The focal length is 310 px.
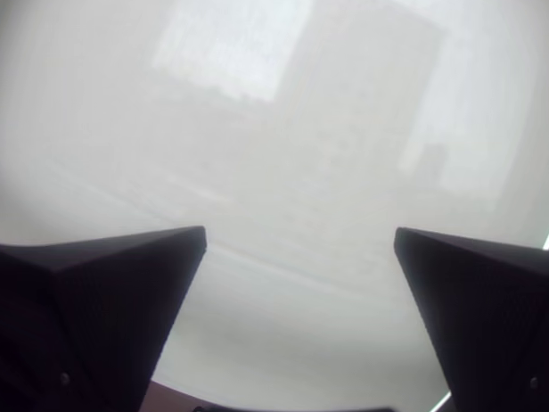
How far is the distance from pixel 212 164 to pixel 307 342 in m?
0.375

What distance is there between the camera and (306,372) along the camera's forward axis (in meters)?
0.572

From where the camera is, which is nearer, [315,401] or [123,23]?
[123,23]

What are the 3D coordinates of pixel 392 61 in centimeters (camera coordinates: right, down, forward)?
(18.5, -22.3, 41.7)

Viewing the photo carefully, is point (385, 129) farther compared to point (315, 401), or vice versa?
point (315, 401)

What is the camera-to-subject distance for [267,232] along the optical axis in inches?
19.41

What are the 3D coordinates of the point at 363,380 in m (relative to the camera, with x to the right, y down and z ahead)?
(0.182, 0.397, 0.582)

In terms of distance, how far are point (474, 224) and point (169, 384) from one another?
617 mm

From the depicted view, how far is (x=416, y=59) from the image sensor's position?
16.25 inches

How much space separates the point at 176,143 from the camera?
45.8 centimetres

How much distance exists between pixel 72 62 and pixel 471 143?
0.733m

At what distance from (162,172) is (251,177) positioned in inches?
5.76

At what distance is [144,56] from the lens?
42.3 cm

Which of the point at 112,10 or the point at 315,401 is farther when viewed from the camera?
the point at 315,401

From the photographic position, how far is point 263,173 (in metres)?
0.468

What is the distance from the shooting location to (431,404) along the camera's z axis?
61.8 centimetres

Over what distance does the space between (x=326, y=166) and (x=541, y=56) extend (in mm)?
521

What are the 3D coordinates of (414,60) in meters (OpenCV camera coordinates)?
(0.225, -0.229, 0.413)

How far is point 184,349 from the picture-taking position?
0.545 meters

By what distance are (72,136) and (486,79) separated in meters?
0.754

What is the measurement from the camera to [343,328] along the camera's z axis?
54.2cm
